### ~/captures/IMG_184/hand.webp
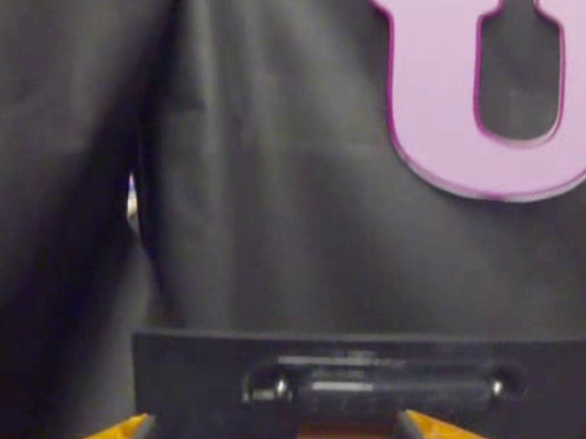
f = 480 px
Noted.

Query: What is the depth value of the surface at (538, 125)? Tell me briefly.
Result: It's 49.8 cm away.
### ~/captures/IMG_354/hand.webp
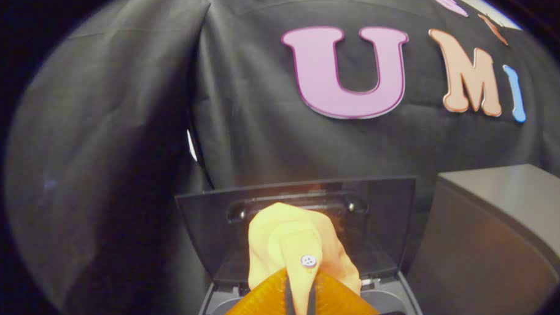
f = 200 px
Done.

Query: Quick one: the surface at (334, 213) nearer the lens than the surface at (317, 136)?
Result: Yes.
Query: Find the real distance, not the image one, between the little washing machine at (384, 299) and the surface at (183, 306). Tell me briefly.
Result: Approximately 39.0 cm.
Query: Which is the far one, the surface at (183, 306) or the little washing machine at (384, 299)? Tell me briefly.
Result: The surface at (183, 306) is more distant.
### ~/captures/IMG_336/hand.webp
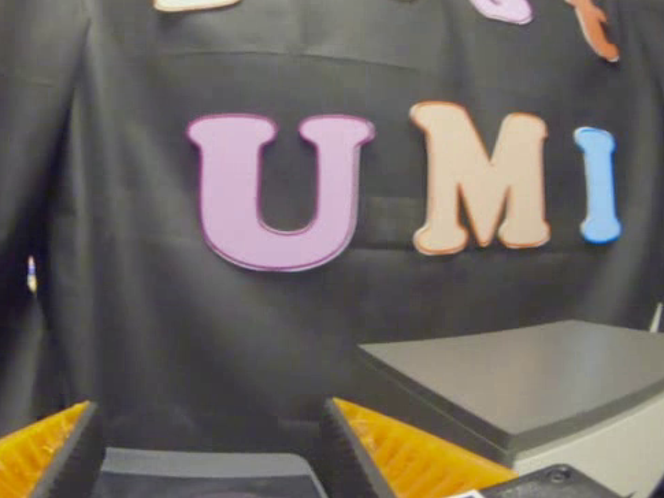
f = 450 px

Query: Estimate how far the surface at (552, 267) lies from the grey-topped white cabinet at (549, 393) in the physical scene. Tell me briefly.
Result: 61.5 cm or so.
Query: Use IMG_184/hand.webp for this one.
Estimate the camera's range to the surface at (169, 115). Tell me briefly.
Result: I'd estimate 46.5 cm.
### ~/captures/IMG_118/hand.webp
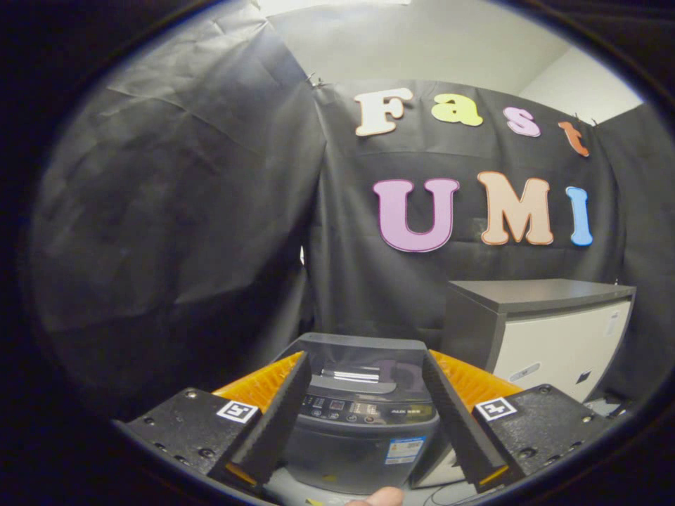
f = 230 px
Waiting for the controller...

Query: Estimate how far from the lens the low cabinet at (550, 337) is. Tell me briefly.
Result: 20.1 cm.
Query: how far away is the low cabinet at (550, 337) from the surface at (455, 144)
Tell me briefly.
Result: approx 82.8 cm
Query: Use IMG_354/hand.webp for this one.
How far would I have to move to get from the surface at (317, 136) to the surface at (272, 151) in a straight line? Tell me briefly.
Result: It's about 12.5 cm.
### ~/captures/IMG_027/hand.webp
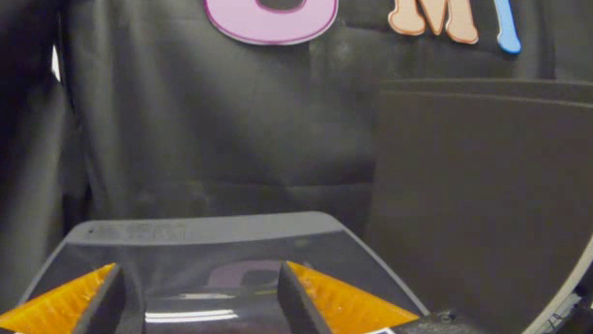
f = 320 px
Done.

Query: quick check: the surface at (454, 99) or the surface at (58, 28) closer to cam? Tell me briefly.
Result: The nearer one is the surface at (454, 99).
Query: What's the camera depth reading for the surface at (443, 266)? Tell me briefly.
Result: It's roughly 29.4 cm from the lens.
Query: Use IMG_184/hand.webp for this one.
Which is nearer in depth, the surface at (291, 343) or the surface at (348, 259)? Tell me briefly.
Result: The surface at (291, 343) sits closer.
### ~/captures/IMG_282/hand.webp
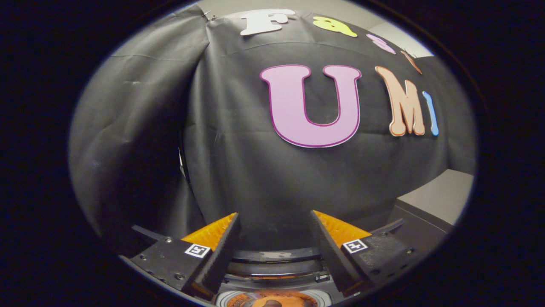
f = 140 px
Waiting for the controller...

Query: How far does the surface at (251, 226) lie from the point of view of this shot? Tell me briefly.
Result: Close to 43.6 cm.
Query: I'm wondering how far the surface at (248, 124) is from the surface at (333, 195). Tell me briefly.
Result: I get 36.7 cm.
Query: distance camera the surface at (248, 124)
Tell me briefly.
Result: Estimated at 39.7 cm.
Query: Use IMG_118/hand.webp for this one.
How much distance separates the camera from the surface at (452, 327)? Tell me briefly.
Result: Looks like 43.0 cm.
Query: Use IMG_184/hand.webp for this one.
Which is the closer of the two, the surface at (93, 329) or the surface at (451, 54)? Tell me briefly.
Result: It looks like the surface at (93, 329) is nearer.
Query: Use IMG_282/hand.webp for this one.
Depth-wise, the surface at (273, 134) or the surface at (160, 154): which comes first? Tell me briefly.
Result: The nearer one is the surface at (160, 154).
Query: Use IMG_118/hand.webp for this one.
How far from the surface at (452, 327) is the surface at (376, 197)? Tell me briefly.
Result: approx 60.5 cm
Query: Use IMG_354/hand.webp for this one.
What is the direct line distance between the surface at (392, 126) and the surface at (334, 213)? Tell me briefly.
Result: 35.0 cm
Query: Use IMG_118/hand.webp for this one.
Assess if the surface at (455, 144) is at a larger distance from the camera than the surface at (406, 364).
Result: Yes.
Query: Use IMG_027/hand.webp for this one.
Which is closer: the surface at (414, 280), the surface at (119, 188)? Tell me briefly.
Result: Pretty sure it's the surface at (414, 280).
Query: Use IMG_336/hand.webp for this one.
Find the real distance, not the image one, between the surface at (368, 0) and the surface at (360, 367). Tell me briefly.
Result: Roughly 76.9 cm in a straight line.
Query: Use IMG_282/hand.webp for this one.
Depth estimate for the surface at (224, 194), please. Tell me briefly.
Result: Somewhere near 37.9 cm.
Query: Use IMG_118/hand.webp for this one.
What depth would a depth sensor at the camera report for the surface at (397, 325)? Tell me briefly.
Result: That's 80.5 cm.
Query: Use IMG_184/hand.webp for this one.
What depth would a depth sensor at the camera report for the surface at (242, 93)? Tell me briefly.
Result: About 52.5 cm.
